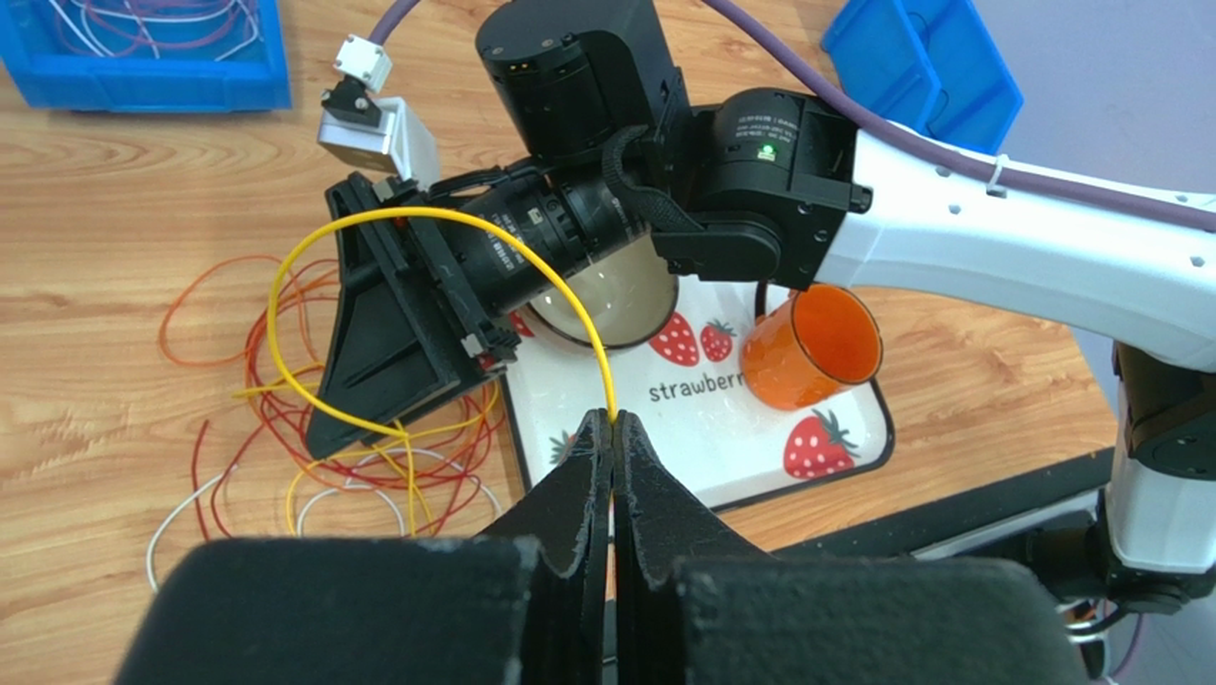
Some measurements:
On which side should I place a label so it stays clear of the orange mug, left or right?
left

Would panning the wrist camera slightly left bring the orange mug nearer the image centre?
no

